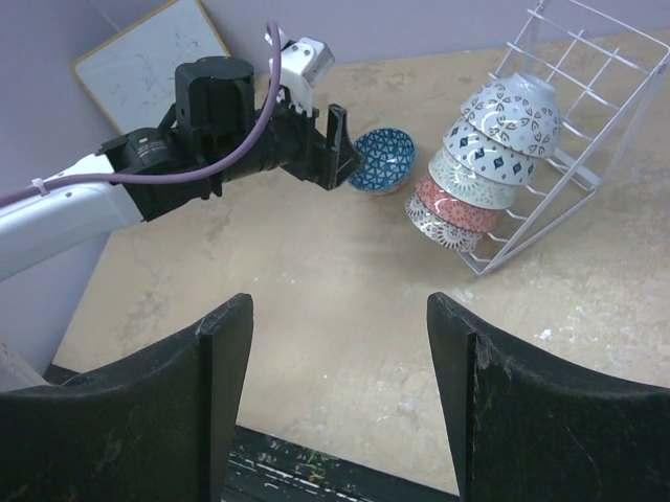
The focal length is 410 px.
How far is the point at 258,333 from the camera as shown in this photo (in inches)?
25.78

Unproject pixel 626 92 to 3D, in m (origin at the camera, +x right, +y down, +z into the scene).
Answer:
(0.415, -0.240, 0.592)

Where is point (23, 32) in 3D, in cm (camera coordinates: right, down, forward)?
(-58.2, -40.9, 74.3)

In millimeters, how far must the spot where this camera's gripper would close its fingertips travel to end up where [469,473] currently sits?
69

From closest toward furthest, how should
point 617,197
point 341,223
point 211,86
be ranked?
1. point 211,86
2. point 617,197
3. point 341,223

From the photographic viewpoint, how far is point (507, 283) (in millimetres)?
547

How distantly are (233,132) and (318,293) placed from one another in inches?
12.02

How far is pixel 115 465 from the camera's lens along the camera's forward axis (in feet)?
0.199

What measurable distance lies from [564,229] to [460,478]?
0.522m

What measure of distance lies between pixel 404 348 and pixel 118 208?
38.5 cm

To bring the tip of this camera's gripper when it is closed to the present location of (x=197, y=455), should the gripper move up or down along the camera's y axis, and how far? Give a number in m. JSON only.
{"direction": "down", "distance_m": 0.028}

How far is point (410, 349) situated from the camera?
0.558m

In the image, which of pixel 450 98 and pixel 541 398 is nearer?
pixel 541 398

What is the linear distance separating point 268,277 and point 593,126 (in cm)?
54.7

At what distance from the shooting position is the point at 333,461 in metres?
0.539

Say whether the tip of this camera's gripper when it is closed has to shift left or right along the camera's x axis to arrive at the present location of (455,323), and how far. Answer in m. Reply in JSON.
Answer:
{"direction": "right", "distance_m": 0.033}

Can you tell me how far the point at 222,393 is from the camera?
0.109 meters

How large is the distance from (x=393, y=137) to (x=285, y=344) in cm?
36.0

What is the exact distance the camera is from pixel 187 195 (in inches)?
15.77

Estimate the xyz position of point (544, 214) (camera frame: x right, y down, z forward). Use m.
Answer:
(0.279, -0.058, 0.563)

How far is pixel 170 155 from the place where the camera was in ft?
1.248

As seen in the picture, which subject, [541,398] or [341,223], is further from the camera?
[341,223]

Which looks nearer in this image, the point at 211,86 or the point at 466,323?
the point at 466,323

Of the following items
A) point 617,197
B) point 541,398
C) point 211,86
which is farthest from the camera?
point 617,197

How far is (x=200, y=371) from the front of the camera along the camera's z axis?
92 millimetres

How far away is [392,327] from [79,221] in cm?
39.7

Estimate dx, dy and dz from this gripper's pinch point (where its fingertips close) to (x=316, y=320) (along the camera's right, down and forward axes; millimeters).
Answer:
(-38, 81, 476)
